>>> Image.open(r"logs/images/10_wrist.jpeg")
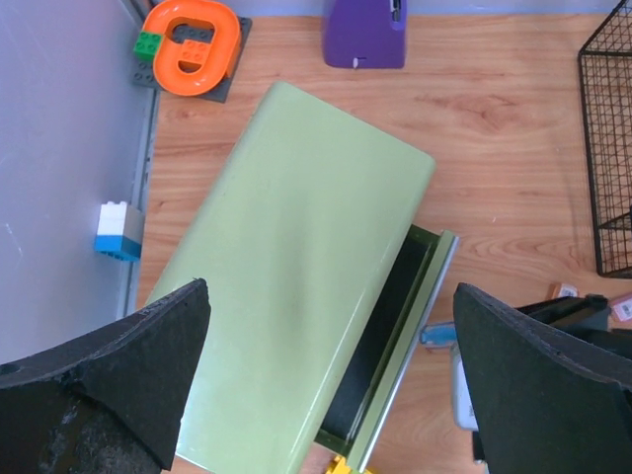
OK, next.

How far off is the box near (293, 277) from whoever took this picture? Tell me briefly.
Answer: It's about 12.1 inches away.
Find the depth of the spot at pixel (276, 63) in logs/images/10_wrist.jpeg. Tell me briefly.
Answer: 22.6 inches.
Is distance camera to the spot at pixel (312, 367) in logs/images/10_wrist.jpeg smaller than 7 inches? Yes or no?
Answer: No.
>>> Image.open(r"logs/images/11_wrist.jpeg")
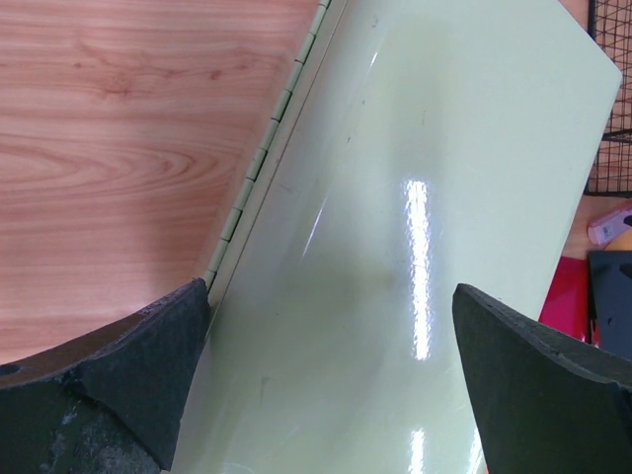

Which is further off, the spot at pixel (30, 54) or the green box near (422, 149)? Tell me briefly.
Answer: The spot at pixel (30, 54) is deeper.
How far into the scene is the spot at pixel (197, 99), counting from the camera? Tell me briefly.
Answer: Somewhere near 12.7 inches.
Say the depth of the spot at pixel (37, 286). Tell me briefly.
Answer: It's 11.8 inches away.
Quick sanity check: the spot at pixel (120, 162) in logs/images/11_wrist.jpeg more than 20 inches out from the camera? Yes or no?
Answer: No.
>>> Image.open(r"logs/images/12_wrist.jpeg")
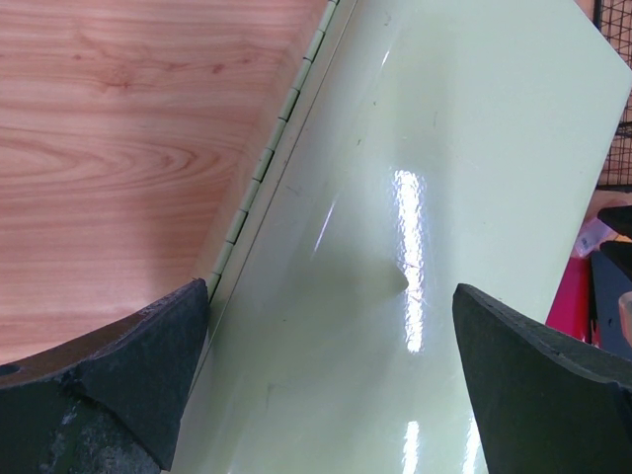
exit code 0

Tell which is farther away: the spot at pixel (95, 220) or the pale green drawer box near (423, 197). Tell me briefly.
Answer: It's the spot at pixel (95, 220).
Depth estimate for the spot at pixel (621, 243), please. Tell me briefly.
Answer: 15.5 inches, roughly.
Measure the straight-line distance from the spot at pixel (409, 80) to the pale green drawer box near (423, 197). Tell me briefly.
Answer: 1.6 inches or so.
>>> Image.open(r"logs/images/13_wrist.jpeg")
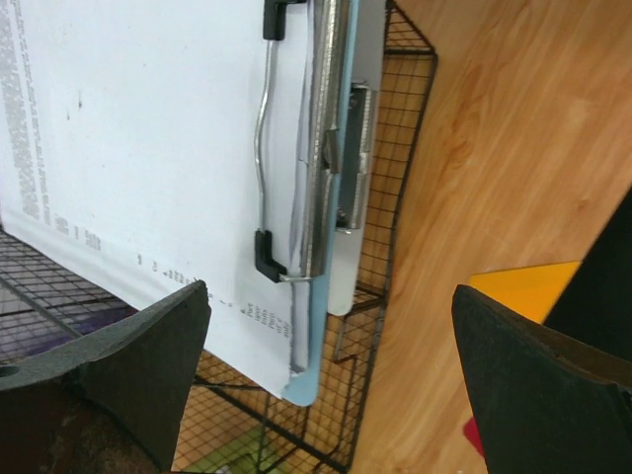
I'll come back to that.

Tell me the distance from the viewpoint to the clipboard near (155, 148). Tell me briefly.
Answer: I'd say 7.8 inches.
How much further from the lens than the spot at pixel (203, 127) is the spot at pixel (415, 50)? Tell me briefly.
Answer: Roughly 7.2 inches farther from the camera.
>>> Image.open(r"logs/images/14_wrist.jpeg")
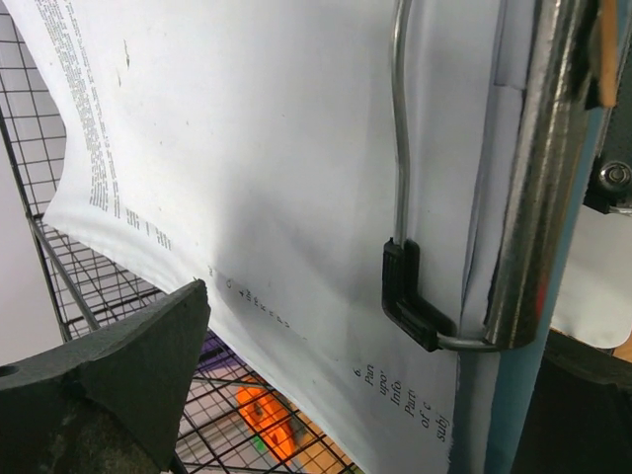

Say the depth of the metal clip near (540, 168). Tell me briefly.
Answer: 2.2 inches, roughly.
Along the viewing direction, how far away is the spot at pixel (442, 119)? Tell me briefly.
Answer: Approximately 2.8 inches.
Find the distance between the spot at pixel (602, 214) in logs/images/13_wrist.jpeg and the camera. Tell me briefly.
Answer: It's roughly 11.2 inches from the lens.
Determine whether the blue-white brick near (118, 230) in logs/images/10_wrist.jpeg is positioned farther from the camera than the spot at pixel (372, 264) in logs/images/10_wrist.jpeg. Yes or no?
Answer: Yes.
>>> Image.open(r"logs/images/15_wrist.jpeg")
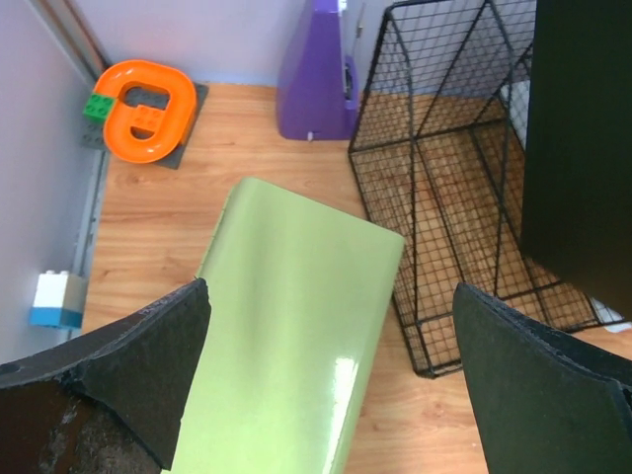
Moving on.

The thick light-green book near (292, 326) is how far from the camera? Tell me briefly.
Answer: Its depth is about 12.8 inches.
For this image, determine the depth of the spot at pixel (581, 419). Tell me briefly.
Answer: 2.8 inches or so.
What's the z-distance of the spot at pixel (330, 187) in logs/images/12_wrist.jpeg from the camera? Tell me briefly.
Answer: About 5.6 inches.
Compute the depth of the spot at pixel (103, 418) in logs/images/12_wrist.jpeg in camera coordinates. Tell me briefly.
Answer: Depth: 3.2 inches.
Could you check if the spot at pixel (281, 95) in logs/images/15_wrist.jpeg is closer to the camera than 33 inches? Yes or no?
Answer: Yes.
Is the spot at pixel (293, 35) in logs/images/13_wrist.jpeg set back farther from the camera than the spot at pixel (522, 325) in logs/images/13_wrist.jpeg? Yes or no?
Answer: Yes.
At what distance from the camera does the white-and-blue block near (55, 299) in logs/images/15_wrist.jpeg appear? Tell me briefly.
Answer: Roughly 19.3 inches from the viewpoint.
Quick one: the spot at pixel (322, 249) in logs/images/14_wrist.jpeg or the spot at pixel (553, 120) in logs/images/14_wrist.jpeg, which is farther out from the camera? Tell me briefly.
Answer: The more distant is the spot at pixel (322, 249) in logs/images/14_wrist.jpeg.
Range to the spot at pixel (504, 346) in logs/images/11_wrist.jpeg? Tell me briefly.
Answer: It's 4.1 inches away.
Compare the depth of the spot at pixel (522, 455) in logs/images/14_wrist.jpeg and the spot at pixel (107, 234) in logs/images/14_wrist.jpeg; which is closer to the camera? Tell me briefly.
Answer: The spot at pixel (522, 455) in logs/images/14_wrist.jpeg sits closer.
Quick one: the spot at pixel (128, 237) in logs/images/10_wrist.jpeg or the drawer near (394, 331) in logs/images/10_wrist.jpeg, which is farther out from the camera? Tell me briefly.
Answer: The spot at pixel (128, 237) in logs/images/10_wrist.jpeg is further.
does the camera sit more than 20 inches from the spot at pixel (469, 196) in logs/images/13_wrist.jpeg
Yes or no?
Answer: No.
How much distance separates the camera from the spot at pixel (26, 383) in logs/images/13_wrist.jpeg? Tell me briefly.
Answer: 2.5 inches.
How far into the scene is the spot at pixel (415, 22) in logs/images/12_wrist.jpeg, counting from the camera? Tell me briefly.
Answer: About 5.7 inches from the camera.
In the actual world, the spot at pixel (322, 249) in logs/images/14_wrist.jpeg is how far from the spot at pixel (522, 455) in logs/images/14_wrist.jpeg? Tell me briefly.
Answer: My estimate is 2.6 inches.
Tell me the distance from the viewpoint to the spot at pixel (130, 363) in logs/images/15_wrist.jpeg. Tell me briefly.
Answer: That's 3.6 inches.
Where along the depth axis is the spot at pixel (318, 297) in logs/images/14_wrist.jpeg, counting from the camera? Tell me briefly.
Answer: It's about 4.8 inches away.
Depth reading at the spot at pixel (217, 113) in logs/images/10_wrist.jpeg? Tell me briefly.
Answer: The spot at pixel (217, 113) in logs/images/10_wrist.jpeg sits about 22.1 inches away.
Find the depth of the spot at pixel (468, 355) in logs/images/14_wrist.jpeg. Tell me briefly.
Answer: Depth: 3.1 inches.
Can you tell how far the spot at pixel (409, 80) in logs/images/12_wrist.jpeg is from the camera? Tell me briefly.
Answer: The depth is 5.8 inches.
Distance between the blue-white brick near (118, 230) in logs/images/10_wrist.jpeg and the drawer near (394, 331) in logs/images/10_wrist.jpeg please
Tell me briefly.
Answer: It's about 13.3 inches.
